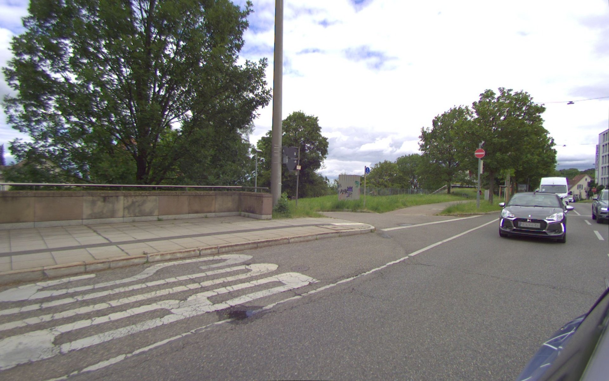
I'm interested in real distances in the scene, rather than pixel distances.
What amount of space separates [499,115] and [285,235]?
23.9 m

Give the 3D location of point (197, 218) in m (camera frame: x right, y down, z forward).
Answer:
(-3.45, 1.01, 10.56)

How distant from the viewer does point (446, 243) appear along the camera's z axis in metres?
8.42

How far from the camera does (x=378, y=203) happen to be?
2002 cm

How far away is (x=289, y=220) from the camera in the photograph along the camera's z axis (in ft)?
35.3

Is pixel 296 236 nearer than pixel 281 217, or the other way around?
pixel 296 236

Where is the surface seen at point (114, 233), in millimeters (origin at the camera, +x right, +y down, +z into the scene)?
(-4306, 1046, 7293)

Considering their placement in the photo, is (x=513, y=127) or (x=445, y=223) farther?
(x=513, y=127)

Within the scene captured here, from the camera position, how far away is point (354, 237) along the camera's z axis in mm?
8886

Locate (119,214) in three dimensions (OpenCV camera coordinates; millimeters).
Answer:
(-5289, 787, 9184)

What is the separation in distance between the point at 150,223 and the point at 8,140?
774 cm

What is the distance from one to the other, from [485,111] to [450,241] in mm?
19043

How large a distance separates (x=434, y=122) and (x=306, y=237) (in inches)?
1904

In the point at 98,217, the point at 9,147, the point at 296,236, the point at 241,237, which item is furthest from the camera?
the point at 9,147

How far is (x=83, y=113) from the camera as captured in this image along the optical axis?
33.3 feet

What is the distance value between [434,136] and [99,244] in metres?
48.9

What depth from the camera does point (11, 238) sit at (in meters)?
6.41

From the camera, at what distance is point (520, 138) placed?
22.5 m

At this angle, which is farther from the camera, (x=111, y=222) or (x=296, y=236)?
(x=111, y=222)

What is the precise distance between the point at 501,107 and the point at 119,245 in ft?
82.5

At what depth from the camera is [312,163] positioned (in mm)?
45248

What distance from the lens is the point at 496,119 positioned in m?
23.3

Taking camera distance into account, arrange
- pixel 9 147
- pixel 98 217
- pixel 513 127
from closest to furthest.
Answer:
pixel 98 217 → pixel 9 147 → pixel 513 127
